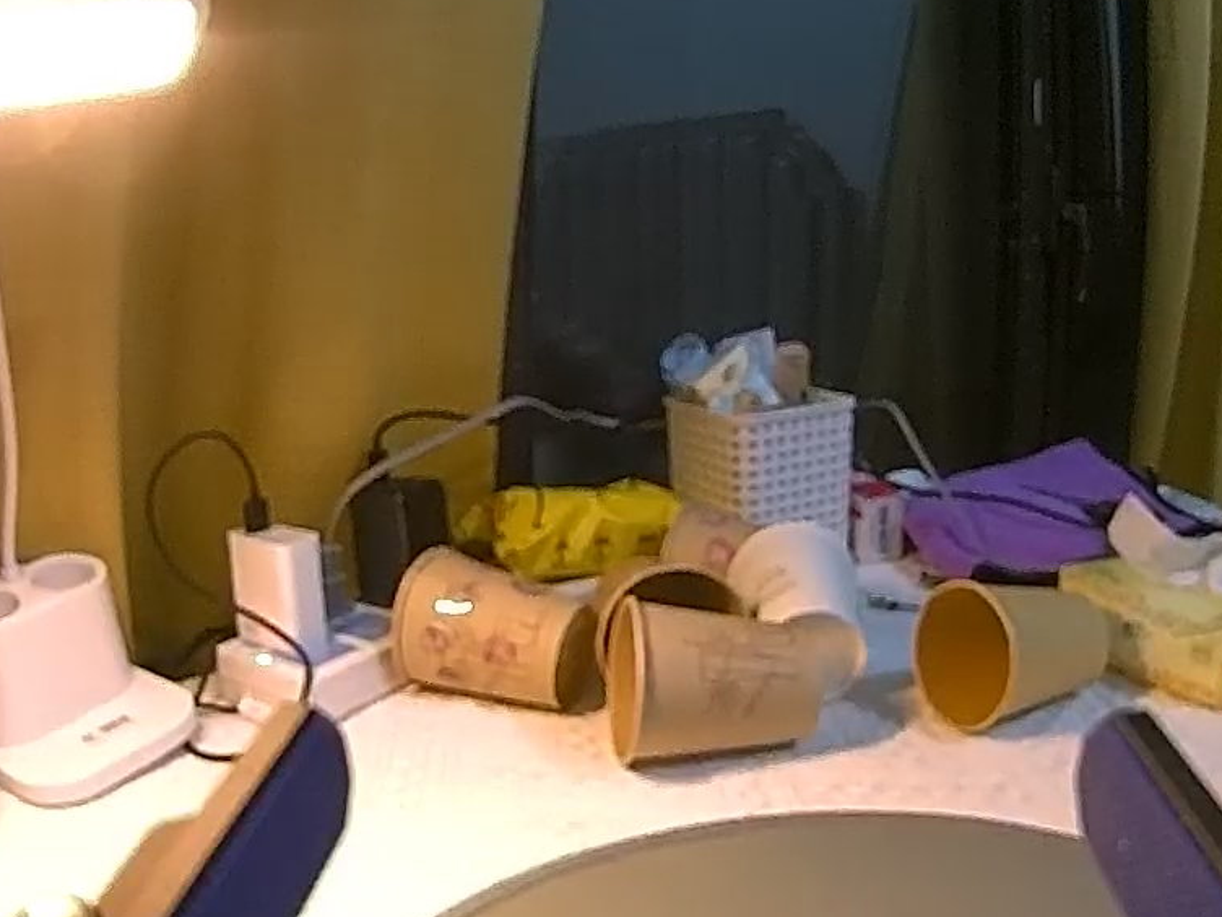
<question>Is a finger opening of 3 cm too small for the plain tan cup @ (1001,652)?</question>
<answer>Yep.</answer>
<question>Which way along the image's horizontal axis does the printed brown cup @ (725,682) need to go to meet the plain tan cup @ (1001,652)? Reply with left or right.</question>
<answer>right</answer>
